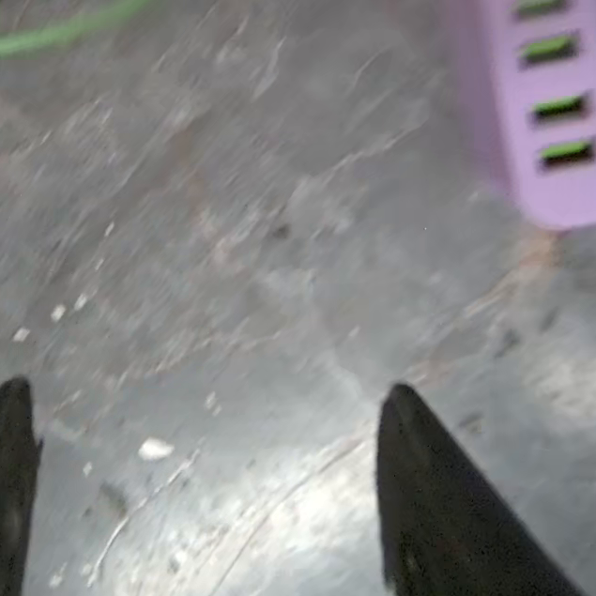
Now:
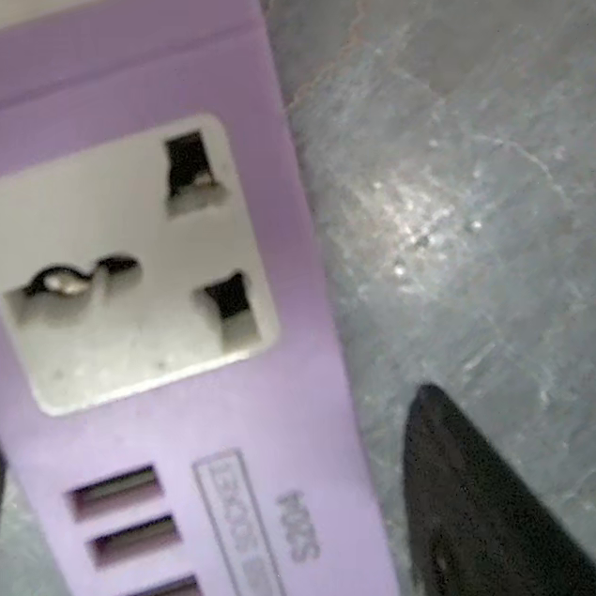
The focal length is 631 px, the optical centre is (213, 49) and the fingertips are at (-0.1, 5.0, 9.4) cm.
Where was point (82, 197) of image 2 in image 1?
out of view
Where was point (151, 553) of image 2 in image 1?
[561, 65]
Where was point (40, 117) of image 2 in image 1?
out of view
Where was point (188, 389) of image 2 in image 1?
out of view
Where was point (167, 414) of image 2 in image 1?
out of view
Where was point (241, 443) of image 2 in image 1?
out of view
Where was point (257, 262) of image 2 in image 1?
out of view
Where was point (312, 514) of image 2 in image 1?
out of view
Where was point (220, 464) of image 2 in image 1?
out of view
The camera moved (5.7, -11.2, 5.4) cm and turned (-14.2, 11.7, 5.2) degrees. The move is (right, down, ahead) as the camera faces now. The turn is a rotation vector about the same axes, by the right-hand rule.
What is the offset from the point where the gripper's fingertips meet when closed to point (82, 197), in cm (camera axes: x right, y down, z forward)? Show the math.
In image 1: out of view, so can't triangulate
Depth: about 7.9 cm
Right of the camera: about -1.6 cm
Down from the camera: about 1.7 cm
From the fingertips = (right, down, depth) - fingertips = (-1.6, 1.7, 7.9) - (-0.1, 5.0, 9.4) = (-1.5, -3.3, -1.5) cm
If I closed now, would that point be between the fingertips? no
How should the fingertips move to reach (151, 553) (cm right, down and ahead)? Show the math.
In image 1: (561, 65)
Lens distortion: small
With the camera's turn undone = (561, 65) rotated by (14.2, -11.7, -5.2) degrees = (408, -113)
Parallax in y = -113 - 553 = -666 px
Pixels from centre = -113 - 49 = -162 px
Depth = (focal length * move down - pixels from centre * move ahead) / parallax = (631 * (-11.2) - (-162) * 5.4) / (-666) = (-7067.2 - (-874.8)) / (-666) = -6192.4 / (-666) = 9.3 cm
Right of the camera: about -0.9 cm
Down from the camera: about 7.0 cm
From the fingertips = (right, down, depth) - fingertips = (-0.9, 7.0, 9.3) - (-0.1, 5.0, 9.4) = (-0.8, 2.0, -0.1) cm
If I closed now, would that point be between the fingertips? maybe
